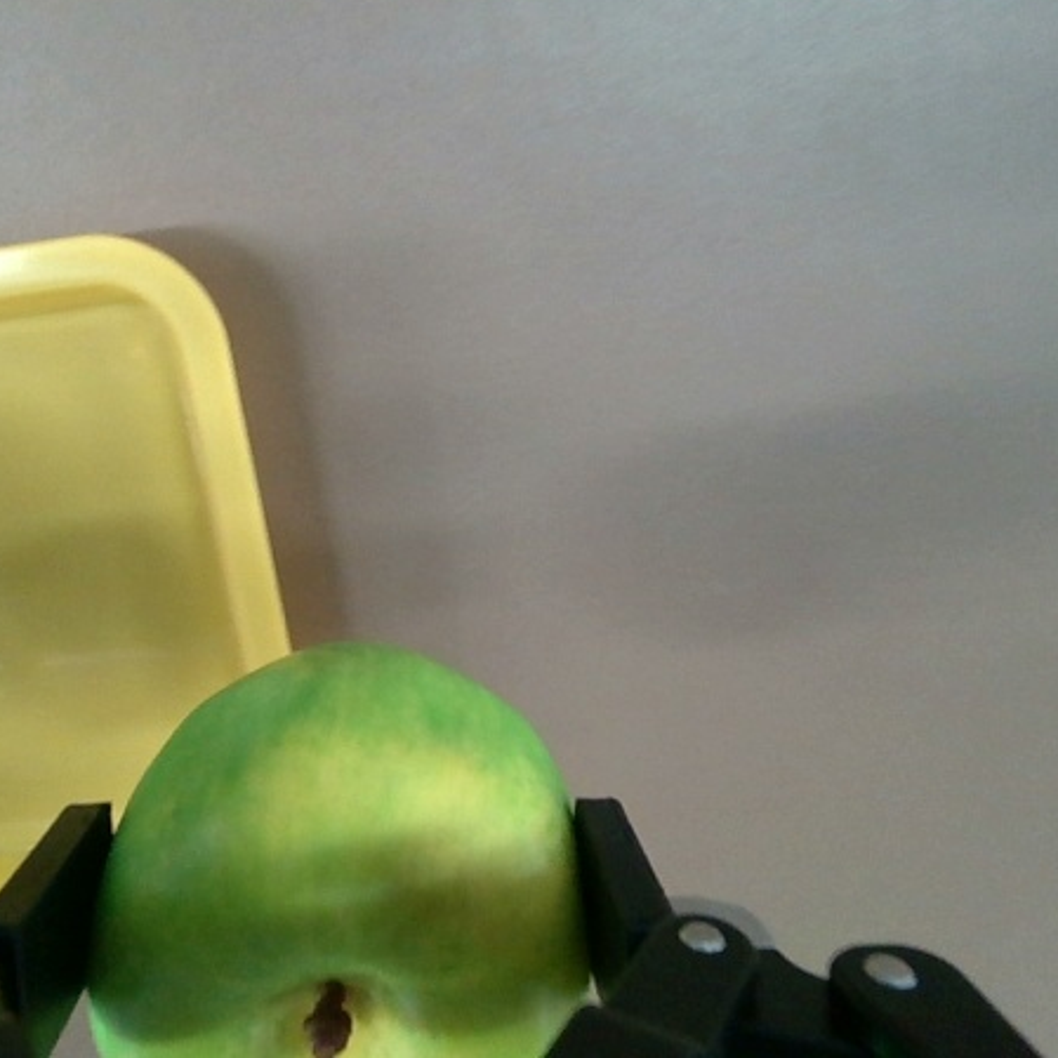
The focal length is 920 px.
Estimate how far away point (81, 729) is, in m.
0.35
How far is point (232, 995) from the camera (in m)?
0.12
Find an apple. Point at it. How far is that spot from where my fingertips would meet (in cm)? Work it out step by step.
Where the fingertips would meet: pixel (343, 828), depth ≈ 16.4 cm
Apple: pixel (342, 863), depth ≈ 12.0 cm
Forward = object depth - fingertip depth = 12.0 - 16.4 = -4.4 cm
Right of the fingertips ≈ 0.3 cm
Down from the fingertips ≈ -1.1 cm
Straight-line distance = √(forward² + right² + down²) = √((-4.4)² + 0.3² + (-1.1)²) = 4.5 cm
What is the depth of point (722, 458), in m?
0.31
